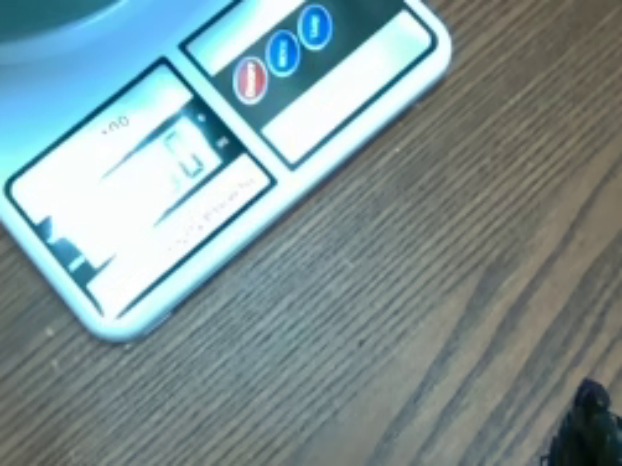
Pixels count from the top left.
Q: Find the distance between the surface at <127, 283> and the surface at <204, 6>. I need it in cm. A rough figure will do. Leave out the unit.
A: 9
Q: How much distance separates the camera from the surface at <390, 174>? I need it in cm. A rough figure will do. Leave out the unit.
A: 27
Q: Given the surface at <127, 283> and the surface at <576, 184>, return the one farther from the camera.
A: surface at <576, 184>
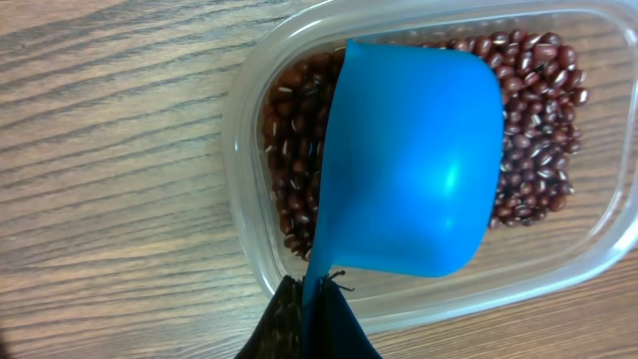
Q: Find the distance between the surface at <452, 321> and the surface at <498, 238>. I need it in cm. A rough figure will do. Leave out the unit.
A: 7
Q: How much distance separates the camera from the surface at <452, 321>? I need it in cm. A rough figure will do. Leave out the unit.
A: 22
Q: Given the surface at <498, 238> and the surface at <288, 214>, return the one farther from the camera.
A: surface at <498, 238>
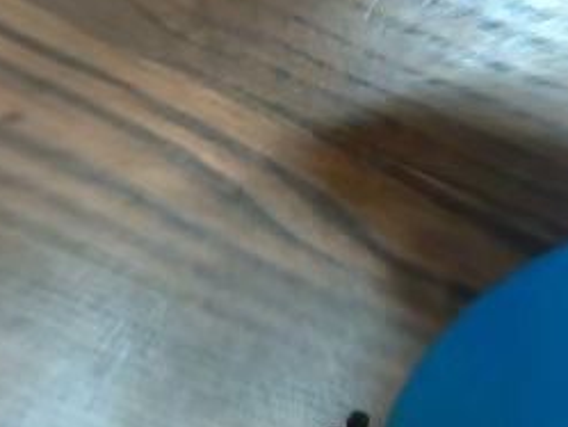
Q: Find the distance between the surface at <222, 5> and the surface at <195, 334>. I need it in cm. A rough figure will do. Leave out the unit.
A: 5
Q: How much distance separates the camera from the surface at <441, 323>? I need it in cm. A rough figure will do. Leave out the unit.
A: 13
